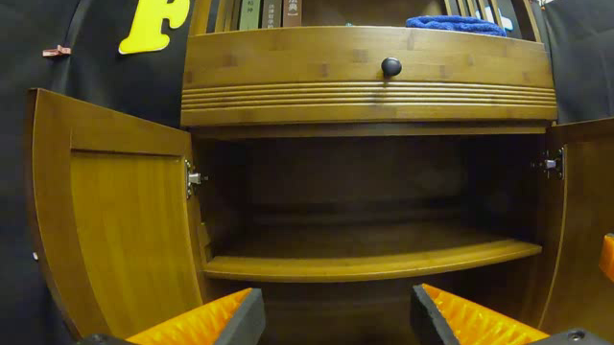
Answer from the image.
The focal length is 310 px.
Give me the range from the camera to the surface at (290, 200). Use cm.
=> Approx. 77.7cm
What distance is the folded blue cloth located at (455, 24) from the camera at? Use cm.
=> Approx. 44.5cm
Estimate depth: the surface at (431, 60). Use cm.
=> Approx. 37.2cm
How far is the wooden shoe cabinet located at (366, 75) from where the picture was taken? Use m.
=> Approx. 0.380m
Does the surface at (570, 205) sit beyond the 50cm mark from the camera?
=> No
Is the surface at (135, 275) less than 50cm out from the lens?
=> Yes
